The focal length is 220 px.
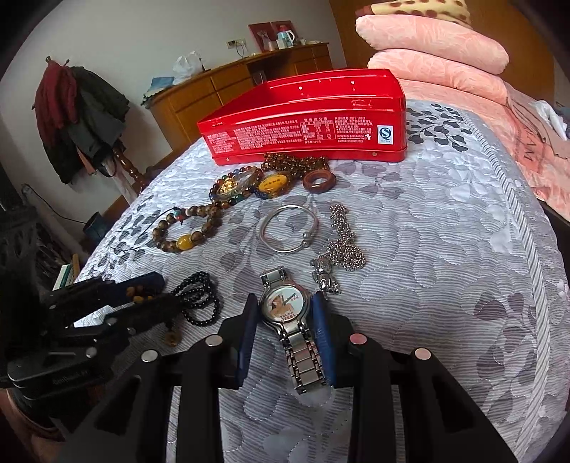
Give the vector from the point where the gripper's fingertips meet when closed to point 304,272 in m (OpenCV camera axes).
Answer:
(0.012, -0.017, 0.011)

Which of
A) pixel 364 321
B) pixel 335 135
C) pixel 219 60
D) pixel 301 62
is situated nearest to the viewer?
pixel 364 321

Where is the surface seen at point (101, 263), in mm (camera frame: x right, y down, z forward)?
(-251, 29, 222)

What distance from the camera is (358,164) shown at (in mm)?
202

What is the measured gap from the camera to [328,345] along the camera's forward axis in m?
0.077

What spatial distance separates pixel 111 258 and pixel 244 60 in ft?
6.348

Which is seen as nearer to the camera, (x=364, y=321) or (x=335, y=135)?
(x=364, y=321)

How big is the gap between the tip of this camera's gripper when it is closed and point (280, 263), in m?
0.031

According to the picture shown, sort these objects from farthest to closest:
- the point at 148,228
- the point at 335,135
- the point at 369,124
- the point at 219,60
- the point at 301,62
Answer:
the point at 301,62 > the point at 219,60 > the point at 148,228 > the point at 335,135 > the point at 369,124

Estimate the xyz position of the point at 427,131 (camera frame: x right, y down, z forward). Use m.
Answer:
(0.189, -0.147, 0.217)

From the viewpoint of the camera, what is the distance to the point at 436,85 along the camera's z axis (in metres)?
0.523

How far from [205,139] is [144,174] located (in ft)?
5.375

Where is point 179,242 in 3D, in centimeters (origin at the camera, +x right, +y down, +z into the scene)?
(-9.5, -0.1, 18.2)

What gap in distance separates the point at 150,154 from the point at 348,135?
197.5 centimetres

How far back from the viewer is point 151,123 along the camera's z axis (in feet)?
4.679

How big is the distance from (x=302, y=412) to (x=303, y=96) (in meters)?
0.462

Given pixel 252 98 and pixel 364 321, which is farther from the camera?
pixel 252 98

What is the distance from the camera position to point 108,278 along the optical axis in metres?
0.196

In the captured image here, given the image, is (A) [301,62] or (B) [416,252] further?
(A) [301,62]

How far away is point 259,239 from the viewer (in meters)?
0.170

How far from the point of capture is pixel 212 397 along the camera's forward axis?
5.2cm

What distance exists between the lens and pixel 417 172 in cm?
17.3

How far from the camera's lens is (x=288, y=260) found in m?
0.150

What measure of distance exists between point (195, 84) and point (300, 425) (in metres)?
1.800

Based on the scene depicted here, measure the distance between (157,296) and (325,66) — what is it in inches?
118.04

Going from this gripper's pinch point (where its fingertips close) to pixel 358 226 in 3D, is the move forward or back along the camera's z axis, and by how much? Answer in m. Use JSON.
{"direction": "forward", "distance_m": 0.022}

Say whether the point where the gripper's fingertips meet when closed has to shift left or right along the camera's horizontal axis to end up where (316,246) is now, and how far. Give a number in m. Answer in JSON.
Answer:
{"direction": "right", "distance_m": 0.021}
